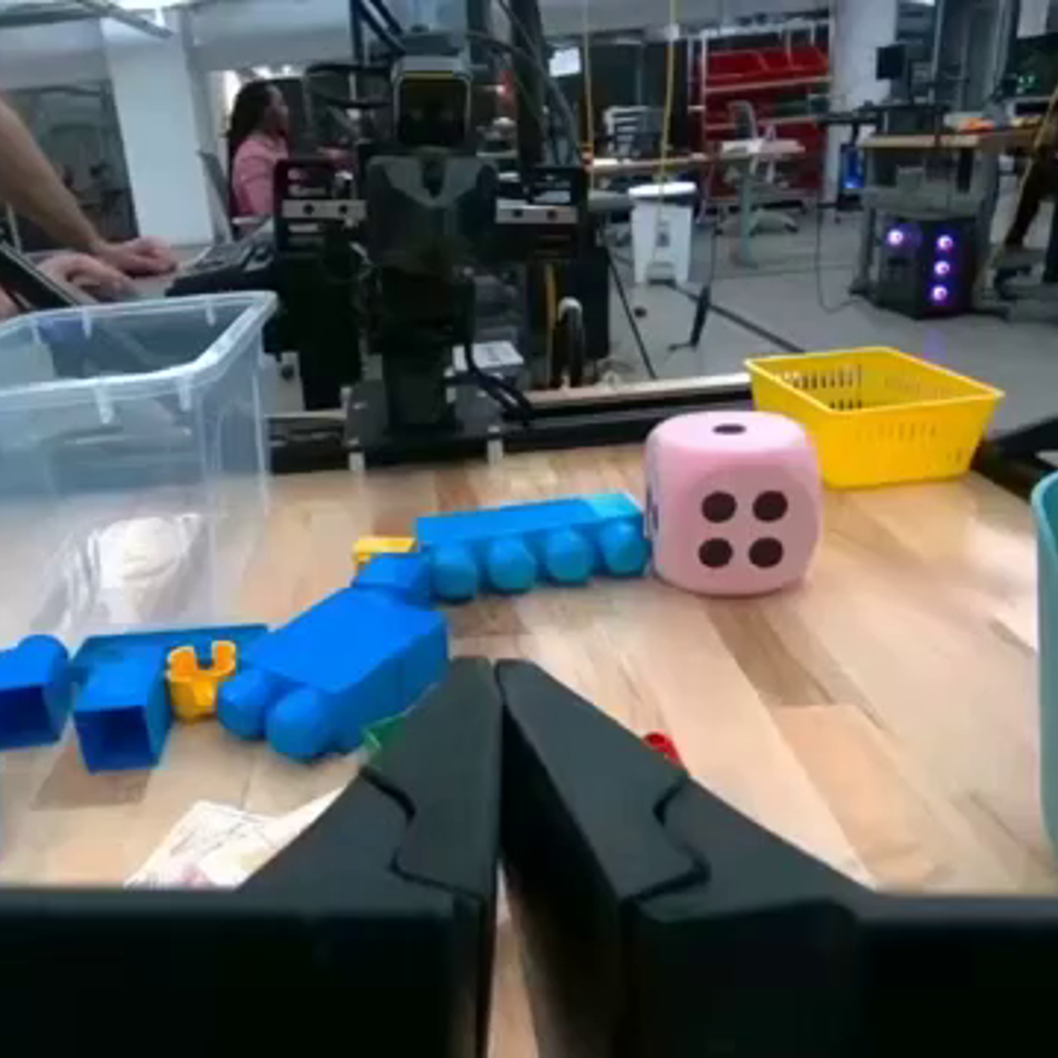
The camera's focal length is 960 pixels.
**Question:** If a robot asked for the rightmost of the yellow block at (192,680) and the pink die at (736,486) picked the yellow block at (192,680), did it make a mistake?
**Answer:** yes

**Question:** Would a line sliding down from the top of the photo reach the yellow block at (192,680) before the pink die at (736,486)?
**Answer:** no

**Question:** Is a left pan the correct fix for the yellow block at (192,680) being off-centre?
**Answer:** yes

